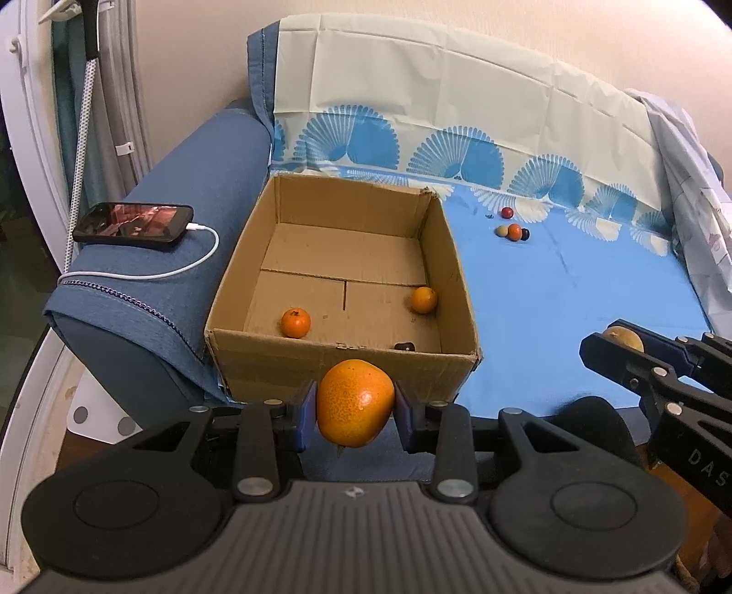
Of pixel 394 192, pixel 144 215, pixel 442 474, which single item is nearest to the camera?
pixel 442 474

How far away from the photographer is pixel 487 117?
74.8 centimetres

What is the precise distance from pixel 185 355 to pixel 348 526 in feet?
1.088

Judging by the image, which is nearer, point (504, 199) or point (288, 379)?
point (288, 379)

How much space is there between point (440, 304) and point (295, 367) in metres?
0.238

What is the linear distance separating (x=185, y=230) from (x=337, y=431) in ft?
1.106

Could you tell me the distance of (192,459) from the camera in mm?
67

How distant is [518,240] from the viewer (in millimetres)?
721

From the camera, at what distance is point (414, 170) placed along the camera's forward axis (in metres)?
0.835

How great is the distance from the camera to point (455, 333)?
40.5cm

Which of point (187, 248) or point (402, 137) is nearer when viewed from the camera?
point (187, 248)

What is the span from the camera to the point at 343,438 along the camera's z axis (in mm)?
120

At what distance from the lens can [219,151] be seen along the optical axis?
553mm

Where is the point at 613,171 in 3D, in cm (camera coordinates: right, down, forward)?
(83.2, -43.7, 80.6)

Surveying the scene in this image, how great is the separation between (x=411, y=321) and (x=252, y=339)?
0.247 m

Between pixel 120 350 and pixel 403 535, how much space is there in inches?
13.83

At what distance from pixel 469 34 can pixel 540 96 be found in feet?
0.844

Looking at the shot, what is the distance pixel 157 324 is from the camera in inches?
11.94

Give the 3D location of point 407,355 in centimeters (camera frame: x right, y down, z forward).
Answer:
(4.9, 4.9, 32.6)

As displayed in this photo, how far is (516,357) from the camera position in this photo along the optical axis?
1.633 ft

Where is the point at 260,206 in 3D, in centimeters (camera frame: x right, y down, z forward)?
(-14.7, -15.1, 48.8)

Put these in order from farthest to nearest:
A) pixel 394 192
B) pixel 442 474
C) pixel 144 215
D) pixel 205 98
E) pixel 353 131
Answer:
pixel 205 98 → pixel 353 131 → pixel 394 192 → pixel 144 215 → pixel 442 474
